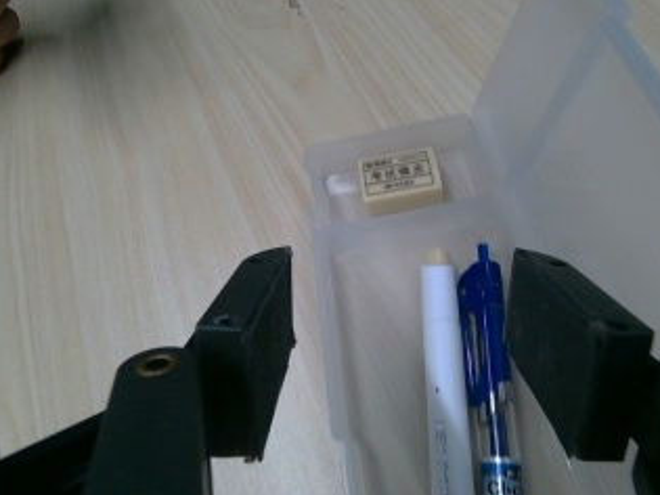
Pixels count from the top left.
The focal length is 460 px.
Question: Which of these two is further from the camera: the spot at pixel x=281, y=259, the spot at pixel x=418, y=416?
Options: the spot at pixel x=281, y=259 | the spot at pixel x=418, y=416
Answer: the spot at pixel x=418, y=416

Question: depth of the spot at pixel x=482, y=24
Options: 15 centimetres | 24 centimetres
Answer: 24 centimetres

Question: The spot at pixel x=397, y=103 — depth?
Options: 13 centimetres | 22 centimetres
Answer: 22 centimetres

Question: Please estimate how far the spot at pixel x=656, y=124 lies from the spot at pixel x=281, y=259.
Options: 9 centimetres | 17 centimetres | 4 centimetres
Answer: 9 centimetres

Question: is the spot at pixel x=591, y=221 nearer to camera compared to the spot at pixel x=656, y=124
Options: Yes | No
Answer: No

Question: What's the distance to the spot at pixel x=187, y=307 from the camera position?
Options: 35 centimetres | 19 centimetres
Answer: 19 centimetres

Question: Please compute the straight-line distance between the spot at pixel x=482, y=24 and the spot at pixel x=418, y=416.
Options: 194 centimetres | 20 centimetres | 92 centimetres | 43 centimetres
Answer: 20 centimetres

